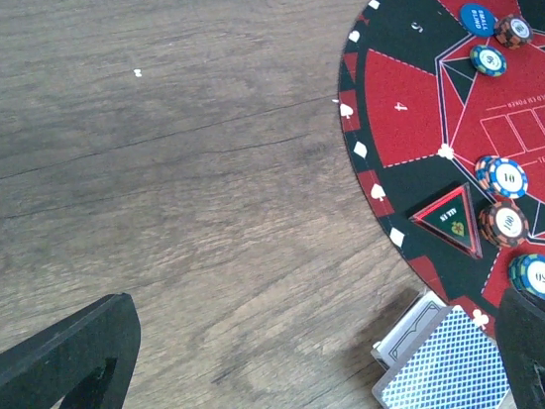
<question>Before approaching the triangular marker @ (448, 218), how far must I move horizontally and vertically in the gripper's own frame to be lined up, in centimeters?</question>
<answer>You'd move 11.6 cm to the right and 10.6 cm down.</answer>
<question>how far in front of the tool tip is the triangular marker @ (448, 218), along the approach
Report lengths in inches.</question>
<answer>Approximately 8.7 in.</answer>
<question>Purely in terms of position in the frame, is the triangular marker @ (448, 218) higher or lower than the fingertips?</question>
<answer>The triangular marker @ (448, 218) is higher in the frame.</answer>
